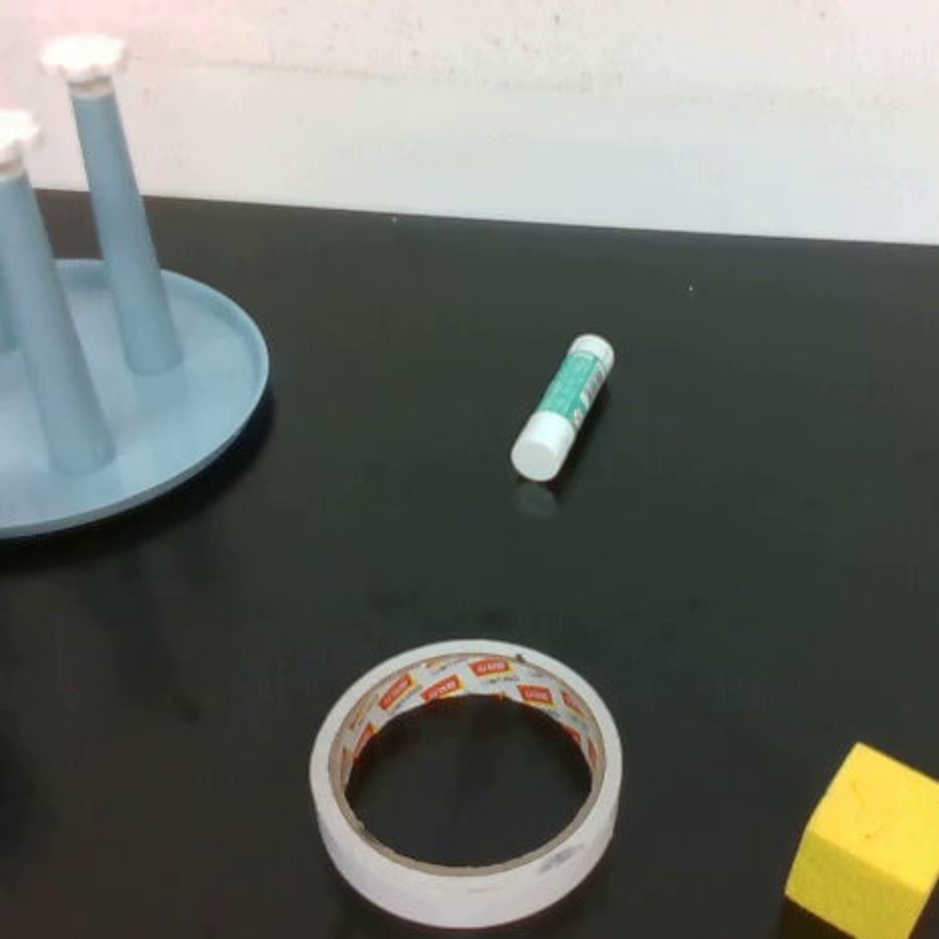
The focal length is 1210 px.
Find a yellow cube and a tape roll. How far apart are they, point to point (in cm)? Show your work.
Yellow cube: pixel (883, 831), depth ≈ 33.9 cm
Tape roll: pixel (430, 895), depth ≈ 34.8 cm
Offset across the image ≈ 12.8 cm
Depth offset = 34.8 − 33.9 = 0.9 cm
Total distance = √(offset across the image² + depth offset²) = √(12.8² + 0.9²) = 12.8 cm
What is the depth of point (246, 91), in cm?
68.9
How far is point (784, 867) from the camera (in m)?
0.378
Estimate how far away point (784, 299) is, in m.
0.630
